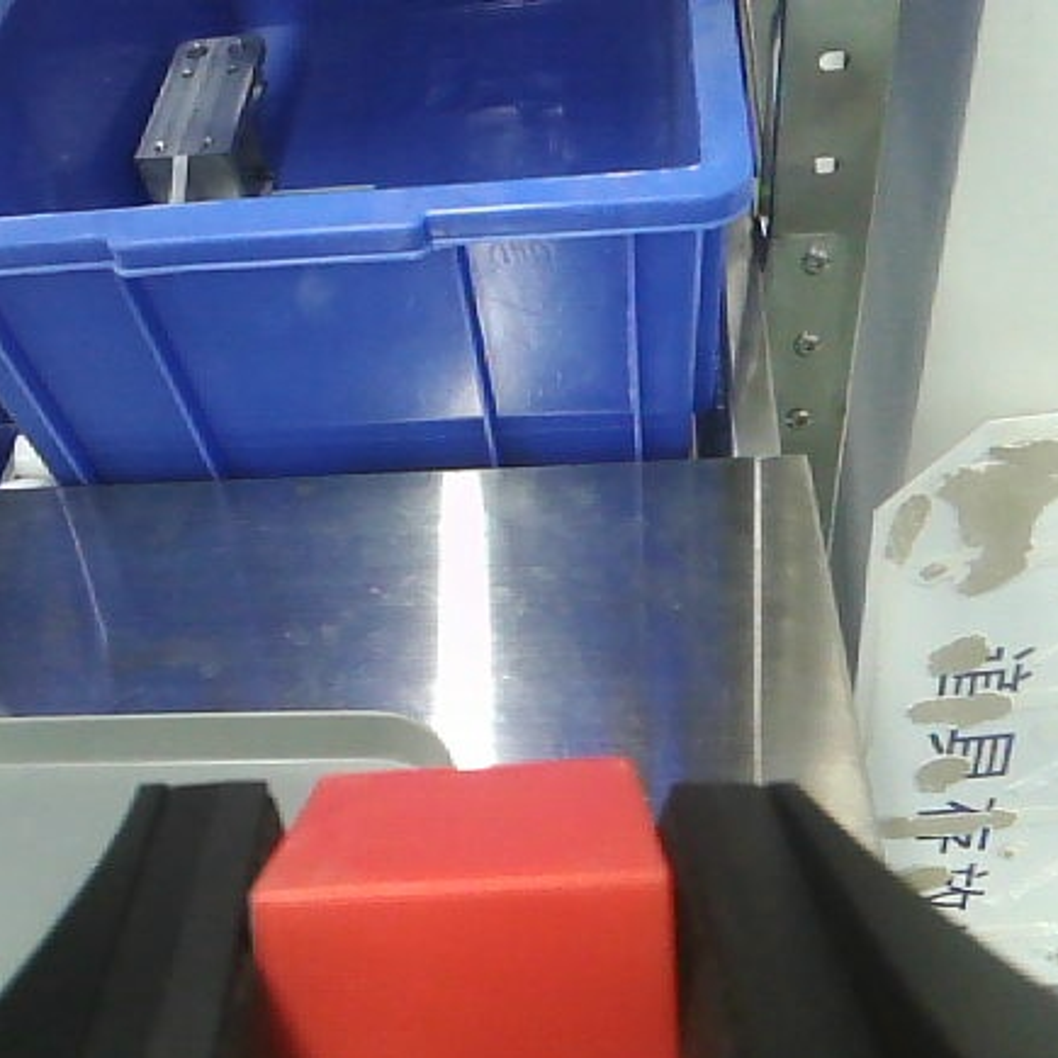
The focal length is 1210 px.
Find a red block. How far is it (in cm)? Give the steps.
Location: (468, 930)
Endpoints: (266, 980), (672, 961)
Span in the image = sqrt((672 - 266)**2 + (980 - 961)**2) = 406 px
True span ~ 3.2 cm
Depth = focal length * true span / span in the image = 1210 * 3.2 / 406 = 9.5 cm
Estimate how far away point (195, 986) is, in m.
0.09
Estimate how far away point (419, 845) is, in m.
0.10
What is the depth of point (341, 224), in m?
0.45
